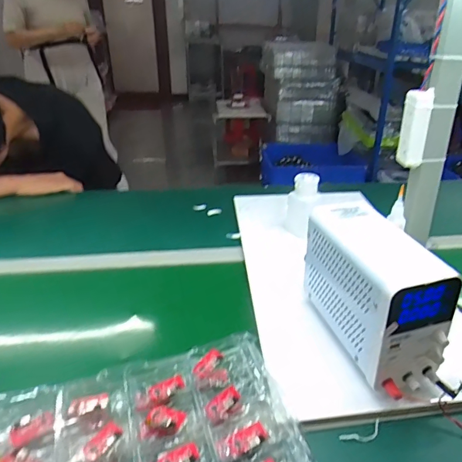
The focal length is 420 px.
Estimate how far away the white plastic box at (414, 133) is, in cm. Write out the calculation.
Endpoints: (421, 90), (408, 168)
Real size: about 13.4 cm
Size in pixels = sqrt((421 - 408)^2 + (168 - 90)^2) = 79 px
Distance from the camera = focal length * real size / size in pixels = 420 * 13.4 / 79 = 71.2 cm
